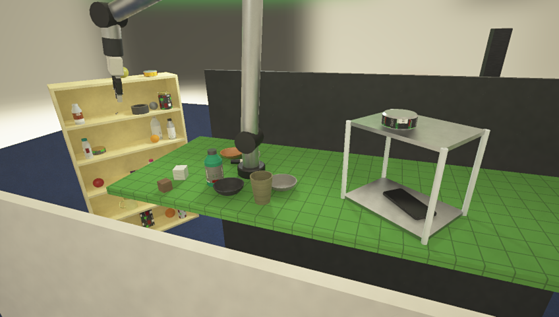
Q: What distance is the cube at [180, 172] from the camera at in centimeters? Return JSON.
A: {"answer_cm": 103.0}
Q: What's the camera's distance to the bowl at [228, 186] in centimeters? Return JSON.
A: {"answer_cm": 97.9}
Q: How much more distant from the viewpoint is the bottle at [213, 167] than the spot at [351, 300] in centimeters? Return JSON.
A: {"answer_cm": 63.6}
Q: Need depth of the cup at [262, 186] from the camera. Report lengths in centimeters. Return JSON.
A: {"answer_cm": 84.7}
